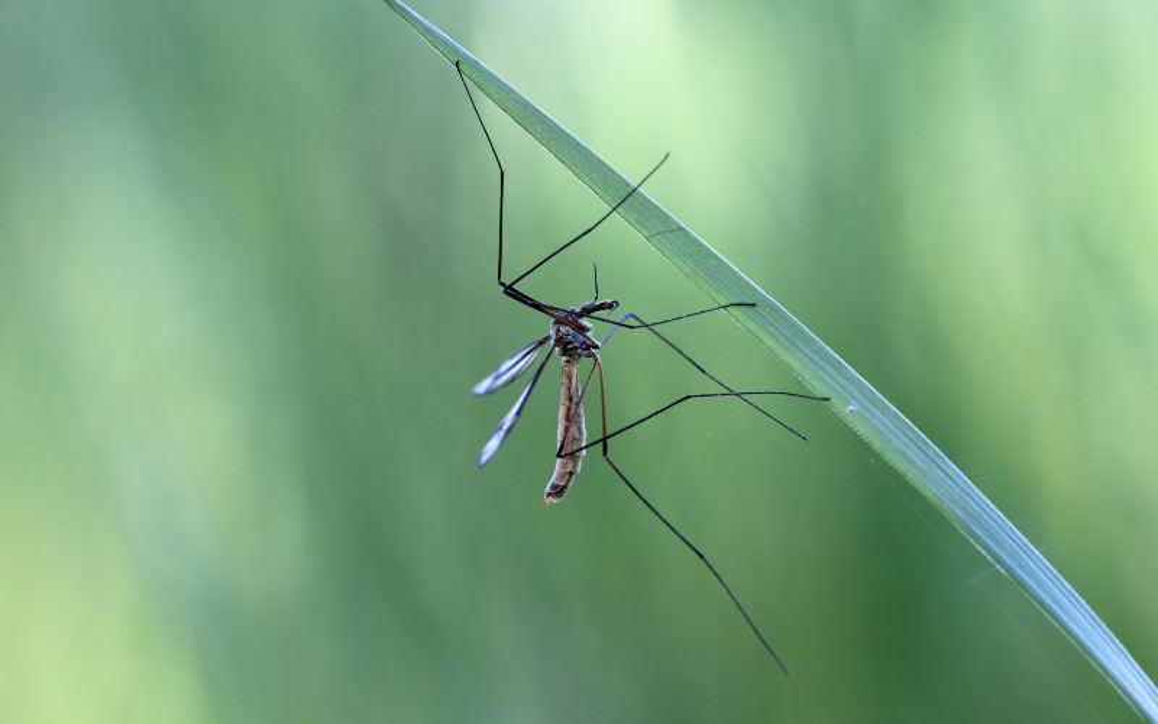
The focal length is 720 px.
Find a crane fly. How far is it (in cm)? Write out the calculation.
Location: (572, 354)
Opposite edges: (455, 62), (785, 671)
Size in the image = sqrt((785 - 455)^2 + (671 - 62)^2) = 693 px
True size: about 5.6 cm
Distance = focal length * true size / size in the image = 720 * 5.6 / 693 = 5.8 cm
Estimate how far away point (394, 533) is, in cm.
6.2
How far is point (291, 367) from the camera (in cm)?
6.3
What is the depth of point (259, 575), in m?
0.060
